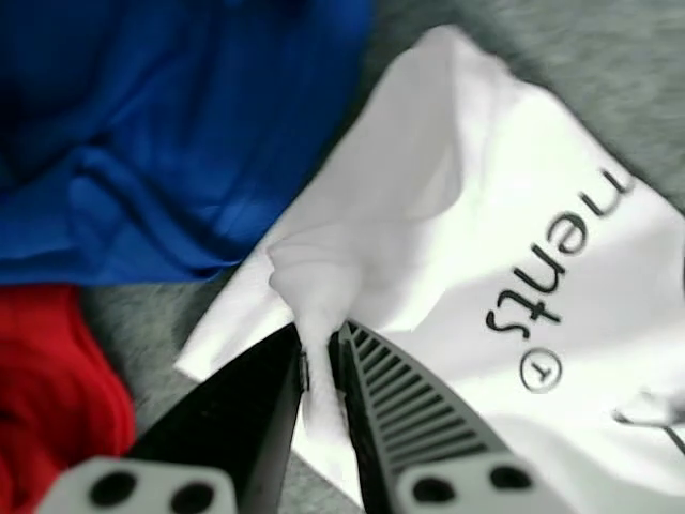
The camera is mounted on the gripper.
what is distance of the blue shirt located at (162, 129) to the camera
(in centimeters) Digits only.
13.9

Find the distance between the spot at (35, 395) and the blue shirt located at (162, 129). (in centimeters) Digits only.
10.0

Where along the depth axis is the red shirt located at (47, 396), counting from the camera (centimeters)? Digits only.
16.4

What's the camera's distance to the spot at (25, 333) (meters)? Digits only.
0.144

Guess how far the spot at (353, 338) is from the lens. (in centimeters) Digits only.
11.8

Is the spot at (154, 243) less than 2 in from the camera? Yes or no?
No

